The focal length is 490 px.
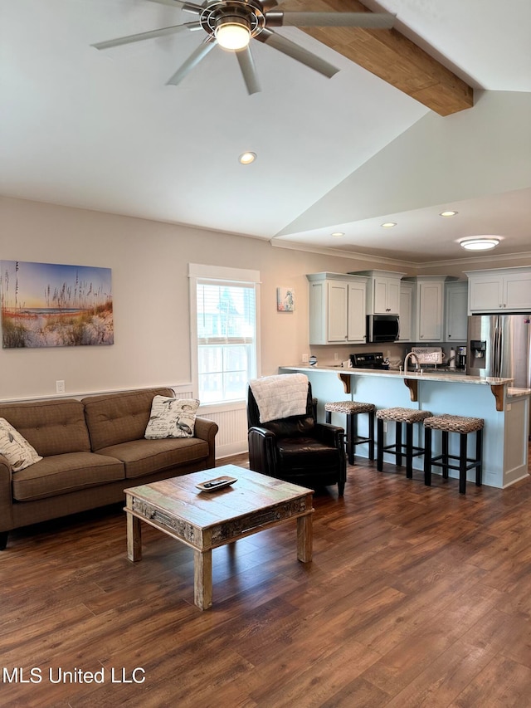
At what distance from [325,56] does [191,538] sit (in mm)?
3126

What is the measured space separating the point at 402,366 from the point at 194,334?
4.23m

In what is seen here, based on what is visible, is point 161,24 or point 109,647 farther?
point 161,24

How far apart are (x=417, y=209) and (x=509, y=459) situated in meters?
2.42

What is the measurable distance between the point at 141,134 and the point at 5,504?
8.95ft

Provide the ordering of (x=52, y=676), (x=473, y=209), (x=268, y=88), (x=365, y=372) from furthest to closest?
(x=365, y=372), (x=473, y=209), (x=268, y=88), (x=52, y=676)

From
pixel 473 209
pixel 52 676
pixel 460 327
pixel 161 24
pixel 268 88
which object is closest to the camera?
pixel 52 676

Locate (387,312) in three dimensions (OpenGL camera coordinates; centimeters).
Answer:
(181, 61, -719)

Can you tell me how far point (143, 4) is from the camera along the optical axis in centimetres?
255

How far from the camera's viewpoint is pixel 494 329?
6637 mm

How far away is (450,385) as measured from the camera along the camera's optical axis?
4.73 metres

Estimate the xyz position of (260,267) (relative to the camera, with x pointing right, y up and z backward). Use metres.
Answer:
(-0.05, 1.04, -5.86)

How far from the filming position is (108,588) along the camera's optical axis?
2732 mm

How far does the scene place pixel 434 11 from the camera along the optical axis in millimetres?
2703

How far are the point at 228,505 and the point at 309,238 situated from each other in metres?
3.88

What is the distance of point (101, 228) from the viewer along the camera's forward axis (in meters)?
4.48

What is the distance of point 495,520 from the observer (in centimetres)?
362

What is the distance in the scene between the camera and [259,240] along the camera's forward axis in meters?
5.83

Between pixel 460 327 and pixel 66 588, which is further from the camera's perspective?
pixel 460 327

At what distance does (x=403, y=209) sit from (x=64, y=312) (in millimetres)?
3128

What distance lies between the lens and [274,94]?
136 inches

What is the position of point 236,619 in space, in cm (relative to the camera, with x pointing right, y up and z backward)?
(-14, -132, -242)

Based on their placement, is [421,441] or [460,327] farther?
[460,327]
